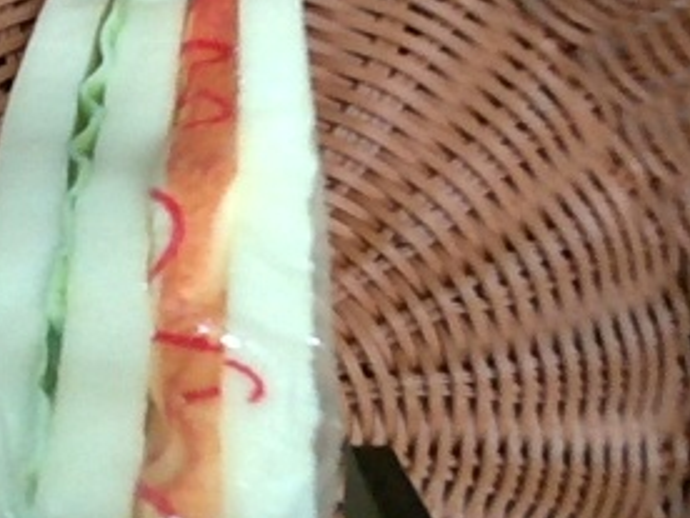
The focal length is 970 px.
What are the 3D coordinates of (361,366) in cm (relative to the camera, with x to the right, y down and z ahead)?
(0.3, 2.3, 21.9)

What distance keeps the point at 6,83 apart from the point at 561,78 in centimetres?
11.6

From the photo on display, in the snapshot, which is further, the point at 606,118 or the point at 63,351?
the point at 606,118

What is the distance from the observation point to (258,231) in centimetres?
14.2

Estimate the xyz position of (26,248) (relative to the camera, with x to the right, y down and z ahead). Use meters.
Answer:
(-0.047, -0.001, 0.138)

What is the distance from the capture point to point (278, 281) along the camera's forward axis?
0.458ft

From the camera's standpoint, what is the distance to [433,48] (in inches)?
7.98

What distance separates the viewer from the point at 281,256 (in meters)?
0.141

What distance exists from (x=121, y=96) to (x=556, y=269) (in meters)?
0.106

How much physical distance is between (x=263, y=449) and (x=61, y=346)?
0.031 m

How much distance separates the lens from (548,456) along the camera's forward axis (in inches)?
8.96

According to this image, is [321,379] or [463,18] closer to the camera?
[321,379]

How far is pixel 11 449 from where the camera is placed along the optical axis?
12.3cm

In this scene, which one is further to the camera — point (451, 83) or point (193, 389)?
point (451, 83)

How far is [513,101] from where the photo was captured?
207 millimetres

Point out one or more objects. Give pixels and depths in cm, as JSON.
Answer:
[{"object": "sandwich", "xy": [141, 306], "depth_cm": 13.3}, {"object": "basket", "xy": [588, 51], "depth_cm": 20.3}]

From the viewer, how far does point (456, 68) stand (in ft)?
0.672
